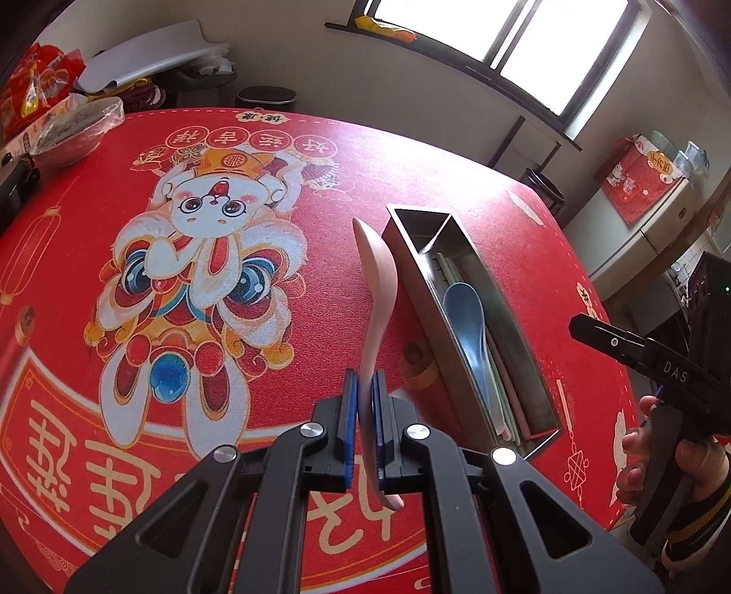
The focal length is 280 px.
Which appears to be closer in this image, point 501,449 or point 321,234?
point 501,449

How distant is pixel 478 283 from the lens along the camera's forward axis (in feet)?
0.963

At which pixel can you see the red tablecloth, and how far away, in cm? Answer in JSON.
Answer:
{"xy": [137, 389], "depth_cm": 15.4}

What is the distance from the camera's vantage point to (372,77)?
2.958 ft

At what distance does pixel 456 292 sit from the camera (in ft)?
0.851

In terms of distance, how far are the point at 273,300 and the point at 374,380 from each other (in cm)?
15.1

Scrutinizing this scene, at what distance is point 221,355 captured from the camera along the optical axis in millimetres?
193

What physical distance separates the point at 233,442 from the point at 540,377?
0.885 feet

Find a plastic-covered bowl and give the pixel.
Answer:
[73, 133]

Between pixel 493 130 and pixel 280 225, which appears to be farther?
pixel 493 130

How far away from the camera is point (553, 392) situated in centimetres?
27.5

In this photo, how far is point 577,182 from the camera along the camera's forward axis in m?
1.383

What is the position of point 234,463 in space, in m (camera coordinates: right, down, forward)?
(-0.036, 0.044, 0.063)

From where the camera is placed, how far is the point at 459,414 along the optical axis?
0.722 ft

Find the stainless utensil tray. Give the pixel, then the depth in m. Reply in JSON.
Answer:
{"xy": [462, 361], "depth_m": 0.208}

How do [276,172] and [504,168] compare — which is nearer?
[276,172]

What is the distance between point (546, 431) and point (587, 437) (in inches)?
5.44

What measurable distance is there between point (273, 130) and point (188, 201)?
0.728 ft

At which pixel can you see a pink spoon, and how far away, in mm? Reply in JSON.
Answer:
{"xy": [378, 293], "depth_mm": 113}

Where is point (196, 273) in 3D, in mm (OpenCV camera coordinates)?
(-149, -27, 220)

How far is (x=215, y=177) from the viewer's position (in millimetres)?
292
